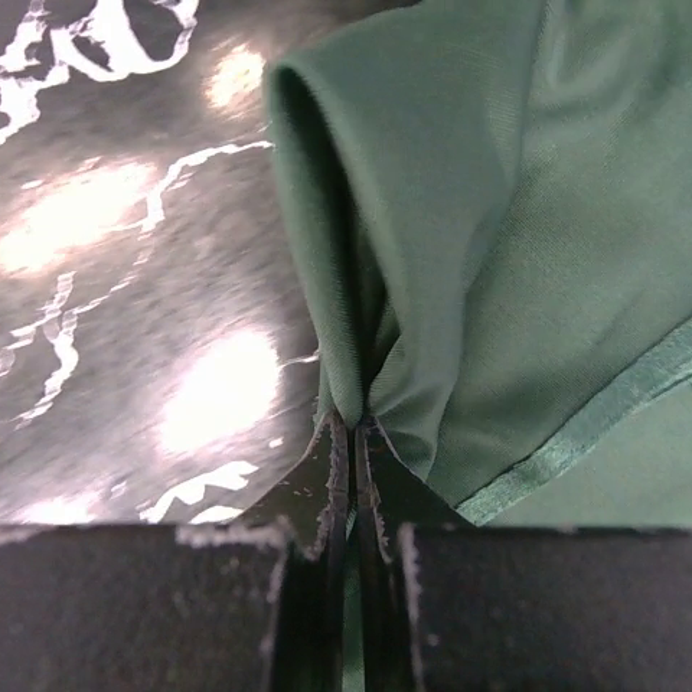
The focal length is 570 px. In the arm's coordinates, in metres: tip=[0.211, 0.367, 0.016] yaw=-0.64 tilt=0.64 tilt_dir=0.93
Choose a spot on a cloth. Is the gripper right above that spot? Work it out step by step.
Cloth: at (547, 216)
Where the gripper would land: (352, 419)
Offset right in the picture ≈ 0.048 m
Offset up in the picture ≈ 0.053 m
Picture right, in the arm's axes = (cos(yaw), sin(yaw)) = (cos(-0.64), sin(-0.64)) = (0.802, -0.597)
Picture up, in the arm's axes = (-sin(yaw), cos(yaw)) = (0.597, 0.802)
Move = offset right × picture right + offset up × picture up = 0.048 × (0.802, -0.597) + 0.053 × (0.597, 0.802) = (0.070, 0.014) m
Goal = tip + move = (0.211, 0.367) + (0.070, 0.014) = (0.281, 0.381) m
Length of the move = √(0.070² + 0.014²) = 0.071 m
Lined up (within 0.02 m)? 0.071 ≥ 0.02, so no
